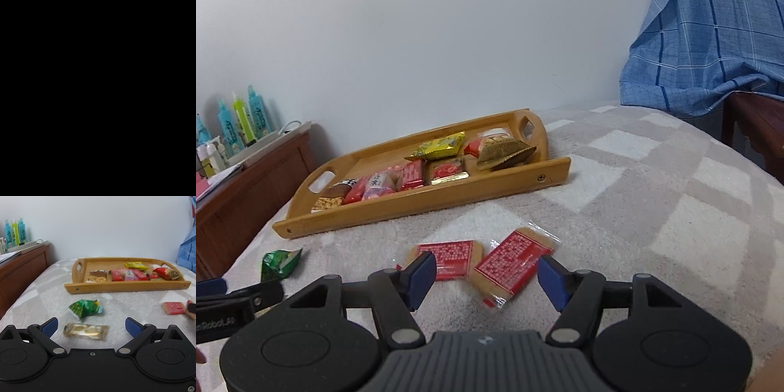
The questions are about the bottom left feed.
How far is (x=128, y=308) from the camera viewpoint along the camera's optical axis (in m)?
0.228

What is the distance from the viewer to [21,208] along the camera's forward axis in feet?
1.534

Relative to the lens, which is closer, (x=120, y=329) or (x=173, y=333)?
(x=173, y=333)

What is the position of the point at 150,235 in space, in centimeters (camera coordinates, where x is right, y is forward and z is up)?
(34.8, 59.6, 37.1)

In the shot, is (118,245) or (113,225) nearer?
(113,225)

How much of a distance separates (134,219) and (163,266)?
371 mm

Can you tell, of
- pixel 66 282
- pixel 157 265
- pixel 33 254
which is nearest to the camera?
pixel 66 282

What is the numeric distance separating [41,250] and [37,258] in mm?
49

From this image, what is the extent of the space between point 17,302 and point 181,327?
16.75 inches

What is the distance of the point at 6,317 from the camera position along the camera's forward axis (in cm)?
22.2

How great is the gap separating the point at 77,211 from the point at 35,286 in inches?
20.04

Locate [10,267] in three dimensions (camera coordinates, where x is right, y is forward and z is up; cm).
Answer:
(-29.1, 28.4, 8.7)

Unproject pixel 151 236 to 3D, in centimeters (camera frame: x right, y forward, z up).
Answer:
(35.2, 60.0, 36.4)

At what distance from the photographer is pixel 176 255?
0.649 m

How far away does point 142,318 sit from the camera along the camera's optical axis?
0.665ft

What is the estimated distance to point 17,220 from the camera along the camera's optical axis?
508 millimetres

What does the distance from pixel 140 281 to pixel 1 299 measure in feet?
1.350

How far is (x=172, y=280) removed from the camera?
0.290 meters

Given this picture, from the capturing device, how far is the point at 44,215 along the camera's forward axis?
524 millimetres

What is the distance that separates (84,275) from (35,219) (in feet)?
1.965

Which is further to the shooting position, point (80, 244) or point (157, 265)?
point (80, 244)

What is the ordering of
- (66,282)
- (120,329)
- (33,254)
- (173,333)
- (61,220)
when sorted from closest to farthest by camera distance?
(173,333), (120,329), (66,282), (33,254), (61,220)

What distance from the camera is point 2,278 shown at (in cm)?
25.7
